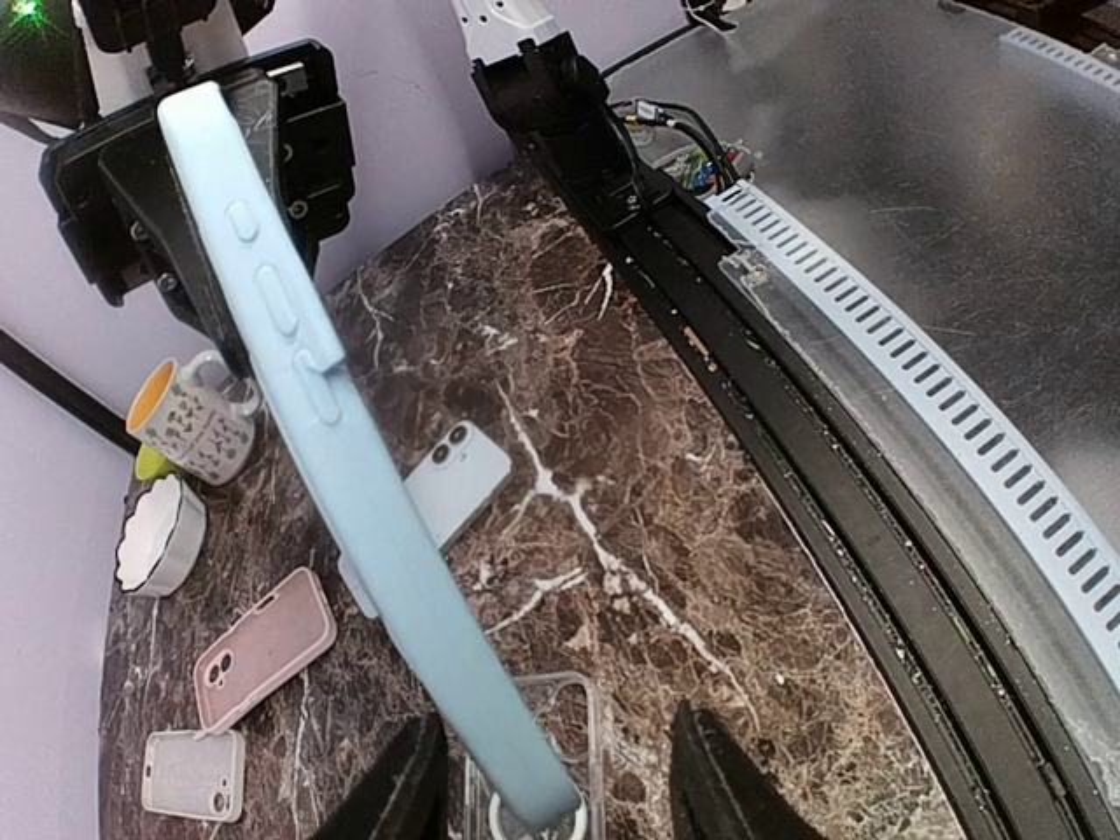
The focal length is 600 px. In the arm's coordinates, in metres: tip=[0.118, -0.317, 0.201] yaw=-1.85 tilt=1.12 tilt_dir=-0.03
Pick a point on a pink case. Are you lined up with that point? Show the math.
Pink case: at (289, 629)
Where the gripper would land if lowered straight down: (560, 739)
Gap right in the picture: about -0.315 m
Gap up in the picture: about 0.106 m
Picture right, in the arm's axes = (cos(yaw), sin(yaw)) = (cos(-1.85), sin(-1.85)) = (-0.276, -0.961)
Picture up, in the arm's axes = (-sin(yaw), cos(yaw)) = (0.961, -0.276)
Move = gap right * picture right + gap up * picture up = -0.315 * (-0.276, -0.961) + 0.106 * (0.961, -0.276) = (0.189, 0.273) m
Target = tip + move = (0.118, -0.317) + (0.189, 0.273) = (0.307, -0.044) m
Length of the move = sqrt(0.189^2 + 0.273^2) = 0.332 m
Lined up (within 0.02 m)? 0.332 >= 0.02, so no
